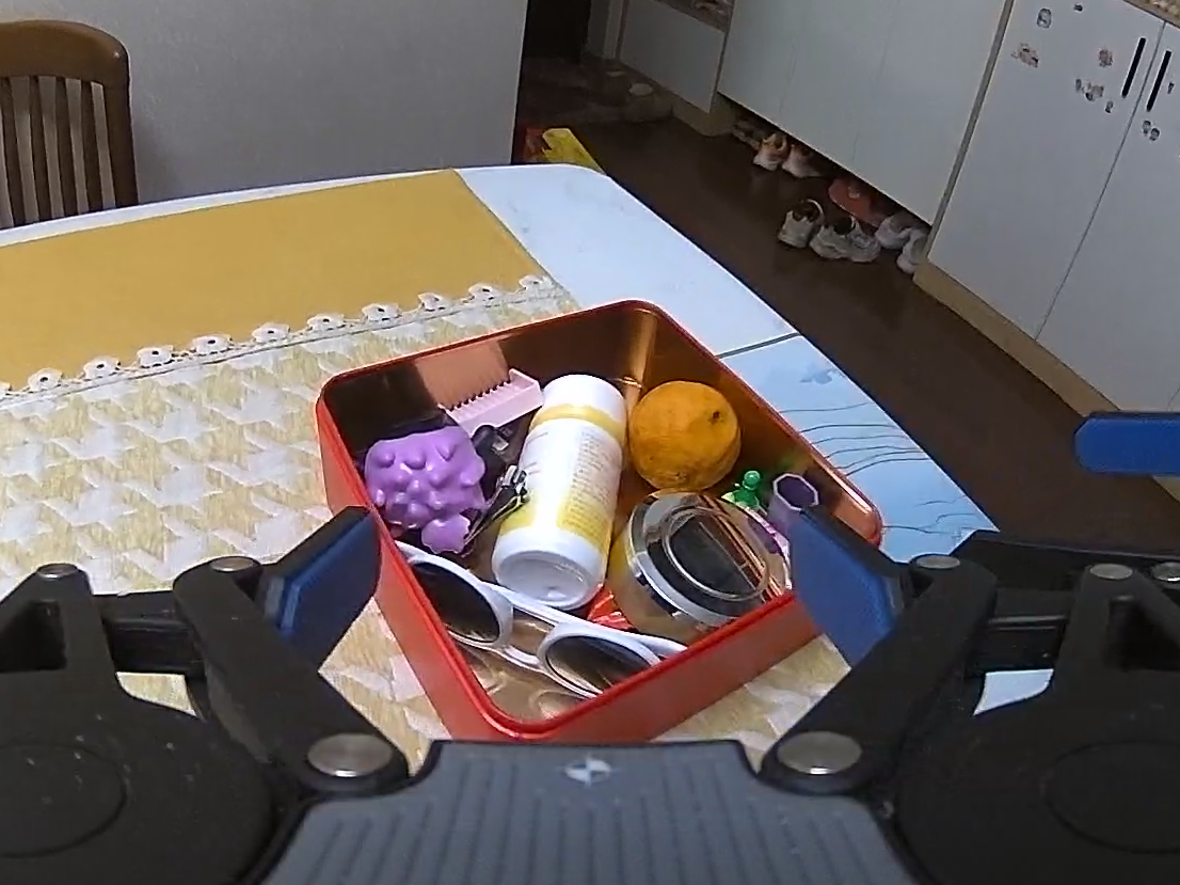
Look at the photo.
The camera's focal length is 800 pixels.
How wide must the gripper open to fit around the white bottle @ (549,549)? About 0.039 meters.
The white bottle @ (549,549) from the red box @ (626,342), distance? About 0.157 meters.
